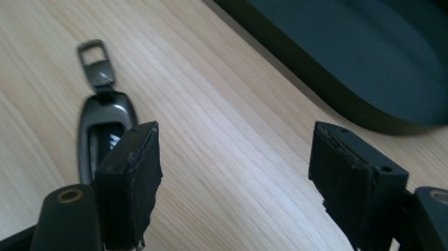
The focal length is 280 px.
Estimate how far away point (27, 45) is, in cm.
21.7
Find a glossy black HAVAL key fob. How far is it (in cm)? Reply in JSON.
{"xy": [108, 118], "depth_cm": 18.3}
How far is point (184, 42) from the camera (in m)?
0.224
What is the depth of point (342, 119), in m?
0.210
